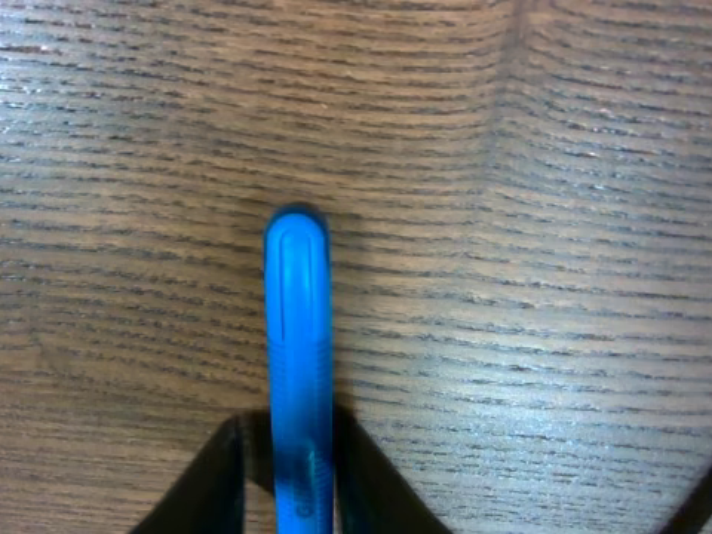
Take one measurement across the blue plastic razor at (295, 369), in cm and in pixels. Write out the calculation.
Real size ≈ 1.1 cm
Opposite edges: (269, 370), (332, 369)
Apparent size = √((332 − 269)² + (370 − 369)²) = 63 px
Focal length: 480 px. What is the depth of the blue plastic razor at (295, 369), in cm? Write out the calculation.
Distance = focal length × real size ÷ apparent size = 480 × 1.1 ÷ 63 = 8.4 cm
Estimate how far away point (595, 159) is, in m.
0.076
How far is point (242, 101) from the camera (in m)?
0.074
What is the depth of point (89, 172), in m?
0.078
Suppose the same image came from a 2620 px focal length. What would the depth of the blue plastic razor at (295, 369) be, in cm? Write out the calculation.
Distance = focal length × real size ÷ apparent size = 2620 × 1.1 ÷ 63 = 45.7 cm
